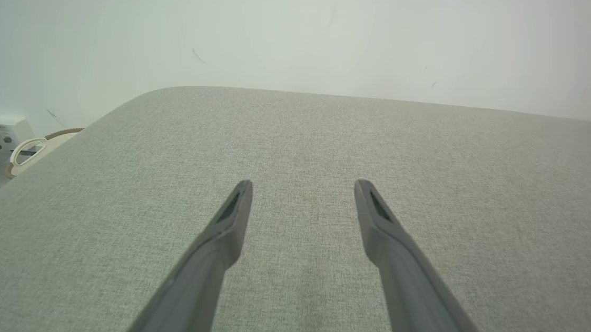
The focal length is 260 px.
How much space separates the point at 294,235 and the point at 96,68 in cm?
71.4

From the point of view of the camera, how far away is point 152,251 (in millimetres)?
186

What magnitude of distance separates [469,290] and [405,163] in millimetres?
130

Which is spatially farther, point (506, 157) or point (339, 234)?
point (506, 157)

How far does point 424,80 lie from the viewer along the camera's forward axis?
0.596 meters

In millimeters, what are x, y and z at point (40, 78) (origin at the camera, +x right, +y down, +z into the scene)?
(-679, -233, 649)

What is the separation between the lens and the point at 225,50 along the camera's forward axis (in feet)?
1.904

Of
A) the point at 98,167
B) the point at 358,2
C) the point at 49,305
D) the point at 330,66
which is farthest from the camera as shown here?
the point at 330,66

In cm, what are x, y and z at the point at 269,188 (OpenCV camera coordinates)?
(-2.4, 2.0, 23.4)

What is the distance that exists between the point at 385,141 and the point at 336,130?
0.060 m

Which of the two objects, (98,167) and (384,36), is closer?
(98,167)

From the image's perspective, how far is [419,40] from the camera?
545 mm

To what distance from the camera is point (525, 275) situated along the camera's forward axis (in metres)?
0.179

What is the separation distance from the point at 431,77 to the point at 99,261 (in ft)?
2.213

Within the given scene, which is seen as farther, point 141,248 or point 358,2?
point 358,2

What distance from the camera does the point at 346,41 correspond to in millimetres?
553

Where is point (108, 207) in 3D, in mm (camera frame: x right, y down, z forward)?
(-158, 35, 214)

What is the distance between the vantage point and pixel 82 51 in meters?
0.598

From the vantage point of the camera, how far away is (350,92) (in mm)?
619

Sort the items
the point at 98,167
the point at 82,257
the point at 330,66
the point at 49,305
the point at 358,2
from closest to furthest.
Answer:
the point at 49,305 < the point at 82,257 < the point at 98,167 < the point at 358,2 < the point at 330,66

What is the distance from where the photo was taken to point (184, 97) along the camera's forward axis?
0.415 m

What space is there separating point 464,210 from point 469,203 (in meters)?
0.013
